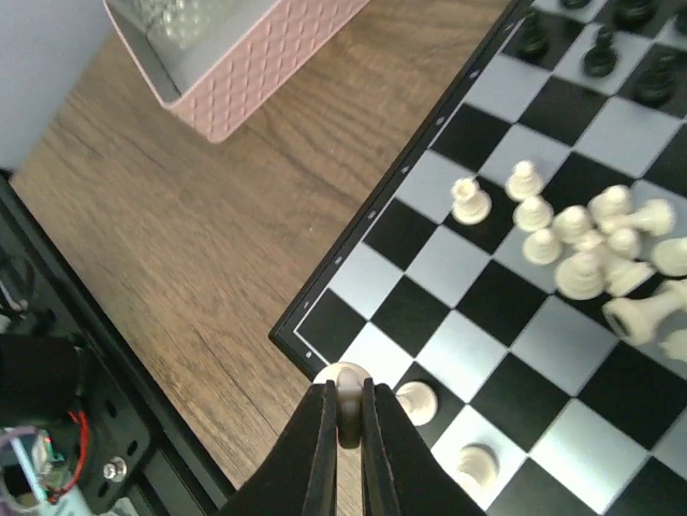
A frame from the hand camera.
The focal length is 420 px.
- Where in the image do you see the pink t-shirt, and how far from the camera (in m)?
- No pink t-shirt in view.
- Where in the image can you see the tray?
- x=258, y=70
